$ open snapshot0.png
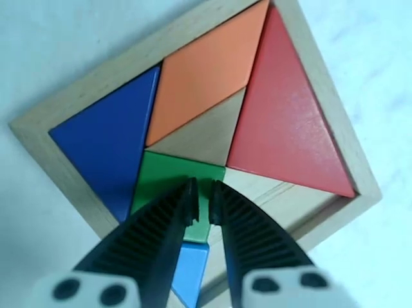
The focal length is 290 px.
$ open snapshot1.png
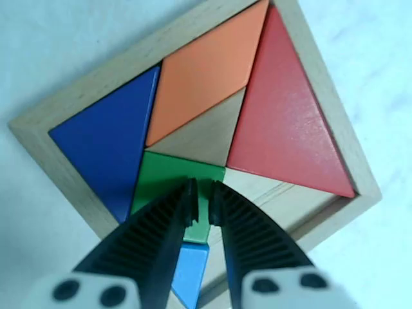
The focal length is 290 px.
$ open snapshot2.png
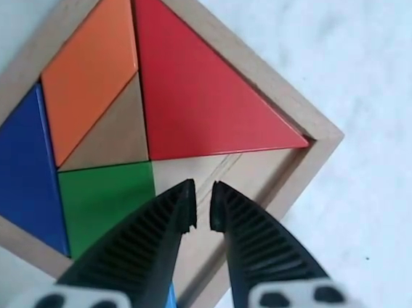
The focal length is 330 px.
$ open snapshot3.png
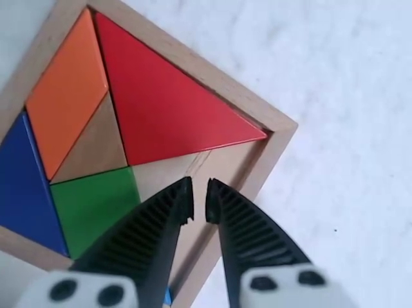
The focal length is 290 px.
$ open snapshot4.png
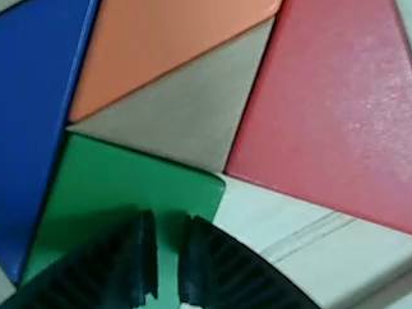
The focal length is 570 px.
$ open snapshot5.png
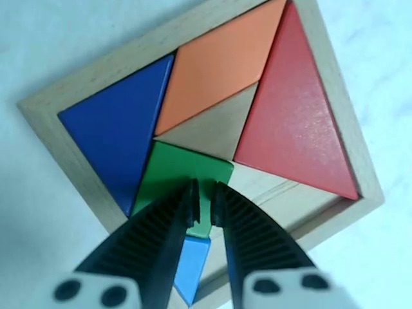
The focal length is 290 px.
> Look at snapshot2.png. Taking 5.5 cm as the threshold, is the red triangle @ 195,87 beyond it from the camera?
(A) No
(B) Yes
B
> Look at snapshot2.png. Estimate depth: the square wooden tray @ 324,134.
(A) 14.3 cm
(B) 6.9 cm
A
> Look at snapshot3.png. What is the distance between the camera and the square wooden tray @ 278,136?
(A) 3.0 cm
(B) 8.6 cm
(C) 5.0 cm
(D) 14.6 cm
D
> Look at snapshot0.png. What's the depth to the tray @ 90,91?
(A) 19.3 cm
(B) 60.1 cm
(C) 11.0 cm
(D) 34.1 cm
C
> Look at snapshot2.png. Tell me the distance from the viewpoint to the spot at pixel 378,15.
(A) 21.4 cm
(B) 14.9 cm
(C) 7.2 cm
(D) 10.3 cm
B
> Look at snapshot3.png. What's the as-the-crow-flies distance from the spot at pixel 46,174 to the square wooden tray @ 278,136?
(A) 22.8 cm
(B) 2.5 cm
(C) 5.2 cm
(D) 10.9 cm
D
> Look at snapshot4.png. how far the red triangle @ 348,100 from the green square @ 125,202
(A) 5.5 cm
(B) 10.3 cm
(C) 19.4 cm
A
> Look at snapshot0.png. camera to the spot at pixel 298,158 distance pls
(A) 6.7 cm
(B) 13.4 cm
B
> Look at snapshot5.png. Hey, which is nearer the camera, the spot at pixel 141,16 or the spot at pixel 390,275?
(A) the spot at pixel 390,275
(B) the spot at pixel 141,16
B
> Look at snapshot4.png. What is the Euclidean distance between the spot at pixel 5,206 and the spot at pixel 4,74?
2.7 cm
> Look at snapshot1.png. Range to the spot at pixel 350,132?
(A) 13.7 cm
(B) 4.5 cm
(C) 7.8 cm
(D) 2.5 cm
A
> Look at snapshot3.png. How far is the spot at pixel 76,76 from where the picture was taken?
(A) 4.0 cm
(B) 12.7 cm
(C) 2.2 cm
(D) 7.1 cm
B
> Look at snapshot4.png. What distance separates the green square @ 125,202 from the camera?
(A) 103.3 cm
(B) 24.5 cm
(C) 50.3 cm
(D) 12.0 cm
D
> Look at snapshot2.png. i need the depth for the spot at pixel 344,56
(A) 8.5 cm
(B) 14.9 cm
B
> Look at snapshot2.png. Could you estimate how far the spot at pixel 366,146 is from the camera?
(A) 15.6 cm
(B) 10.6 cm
A
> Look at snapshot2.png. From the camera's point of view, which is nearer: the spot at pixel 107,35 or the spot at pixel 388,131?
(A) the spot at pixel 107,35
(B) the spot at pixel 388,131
A
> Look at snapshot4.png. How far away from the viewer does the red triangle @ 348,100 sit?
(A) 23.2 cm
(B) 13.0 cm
B
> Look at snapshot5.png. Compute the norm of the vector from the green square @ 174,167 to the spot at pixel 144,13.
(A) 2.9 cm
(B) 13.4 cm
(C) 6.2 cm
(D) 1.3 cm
C
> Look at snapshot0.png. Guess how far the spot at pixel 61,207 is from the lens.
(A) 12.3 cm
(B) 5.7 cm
A
